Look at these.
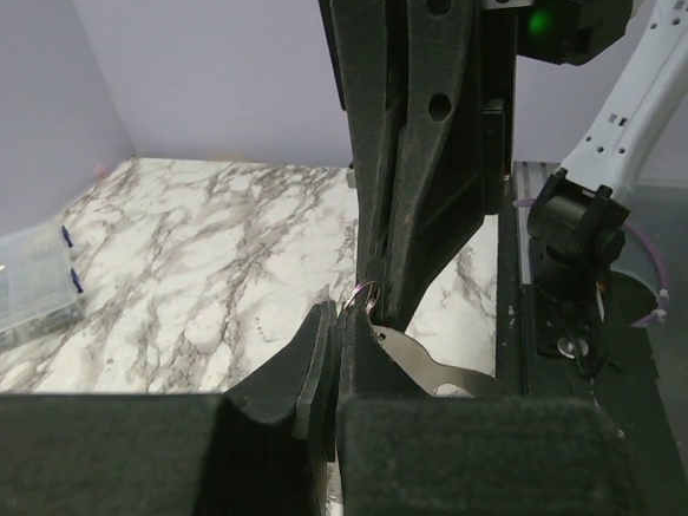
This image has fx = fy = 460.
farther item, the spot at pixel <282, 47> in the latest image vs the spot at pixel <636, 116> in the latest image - The spot at pixel <282, 47> in the latest image
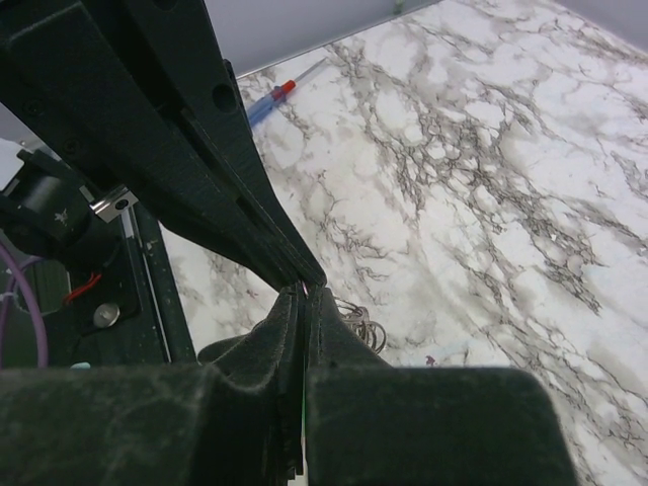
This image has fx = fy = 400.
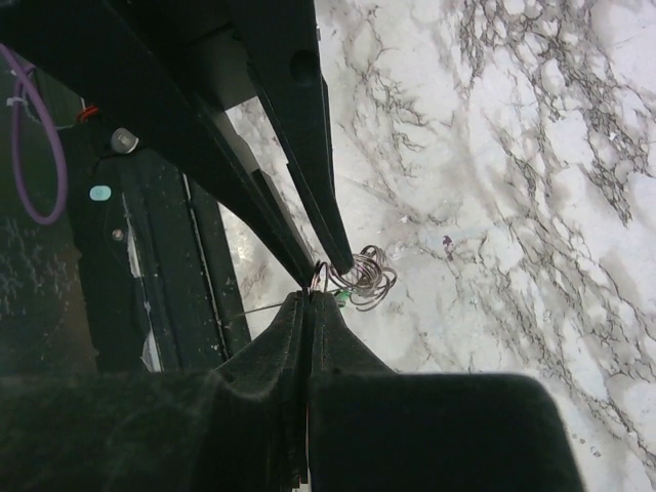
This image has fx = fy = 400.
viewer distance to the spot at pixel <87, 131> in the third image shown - 0.429 meters
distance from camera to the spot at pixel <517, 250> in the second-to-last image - 0.425 meters
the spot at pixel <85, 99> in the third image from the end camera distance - 0.827 meters
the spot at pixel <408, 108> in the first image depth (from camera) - 0.164 meters
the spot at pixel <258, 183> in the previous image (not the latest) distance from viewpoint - 0.141 meters
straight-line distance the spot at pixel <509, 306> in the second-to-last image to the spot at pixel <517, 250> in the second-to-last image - 0.067 meters
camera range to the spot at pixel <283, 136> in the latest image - 0.115 meters
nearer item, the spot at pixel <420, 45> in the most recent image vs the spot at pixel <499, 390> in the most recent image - The spot at pixel <499, 390> in the most recent image
